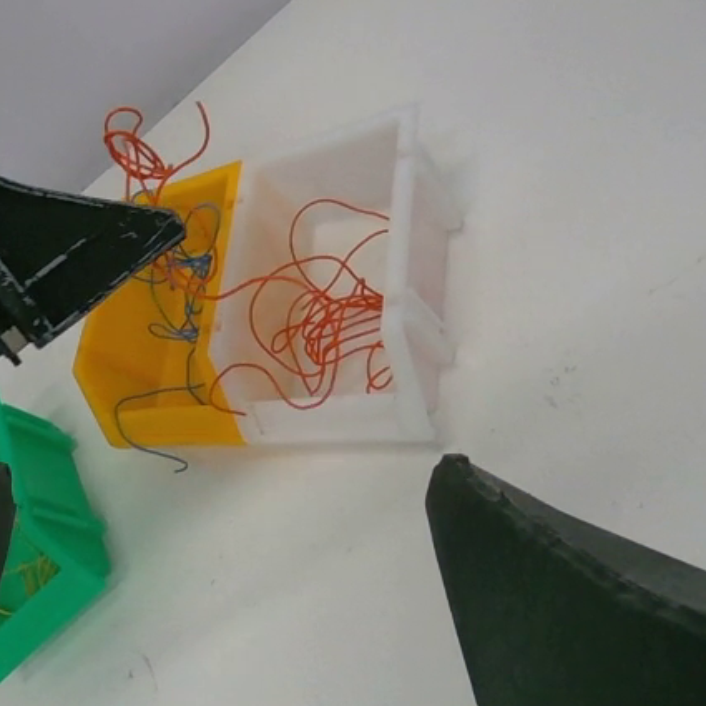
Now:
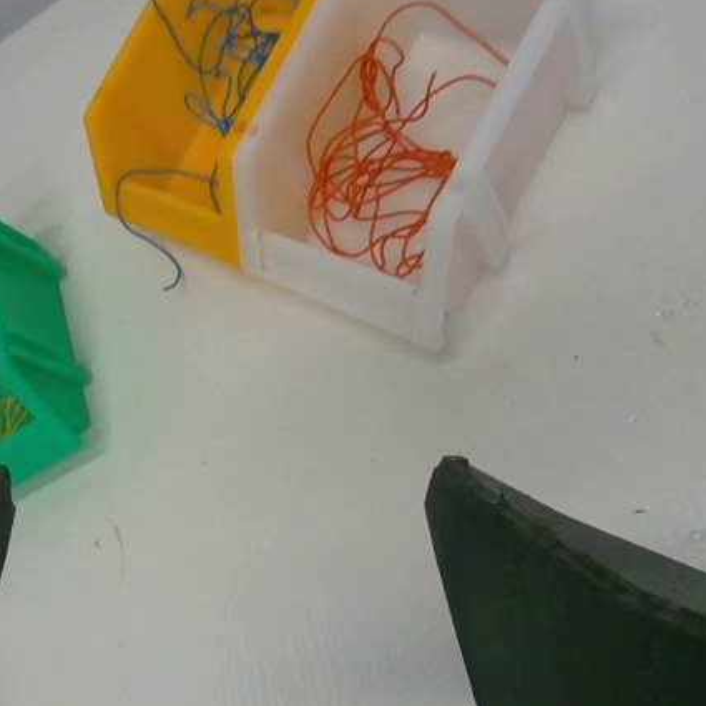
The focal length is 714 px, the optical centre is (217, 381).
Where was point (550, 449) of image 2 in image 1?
hidden
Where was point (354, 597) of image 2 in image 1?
[357, 671]
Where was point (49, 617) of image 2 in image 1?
out of view
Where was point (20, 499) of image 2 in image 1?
[59, 649]
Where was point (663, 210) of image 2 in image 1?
[533, 298]
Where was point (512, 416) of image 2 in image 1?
hidden
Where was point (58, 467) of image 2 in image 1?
[89, 613]
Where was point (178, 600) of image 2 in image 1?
out of view
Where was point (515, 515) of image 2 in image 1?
on the gripper
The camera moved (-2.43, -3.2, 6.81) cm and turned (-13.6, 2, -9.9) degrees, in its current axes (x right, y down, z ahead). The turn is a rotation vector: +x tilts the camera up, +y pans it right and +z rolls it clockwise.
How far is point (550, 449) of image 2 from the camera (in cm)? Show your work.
Same point in image 1: hidden, so can't triangulate
Depth ≈ 31.5 cm
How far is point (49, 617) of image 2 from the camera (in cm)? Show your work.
Same point in image 1: out of view, so can't triangulate
Depth ≈ 43.4 cm
